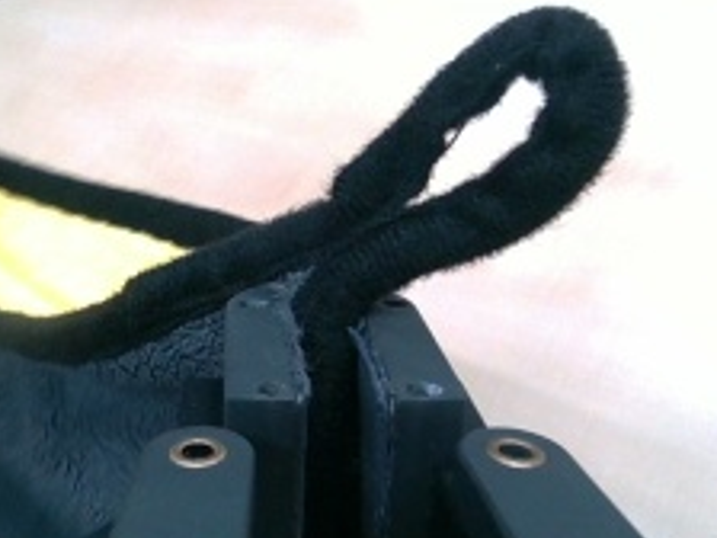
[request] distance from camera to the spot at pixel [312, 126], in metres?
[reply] around 0.338m
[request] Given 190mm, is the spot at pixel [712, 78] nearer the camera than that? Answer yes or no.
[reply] no
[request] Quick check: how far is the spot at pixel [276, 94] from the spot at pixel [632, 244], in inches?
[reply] around 7.5in
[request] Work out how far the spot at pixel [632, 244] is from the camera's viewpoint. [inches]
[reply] around 10.2in
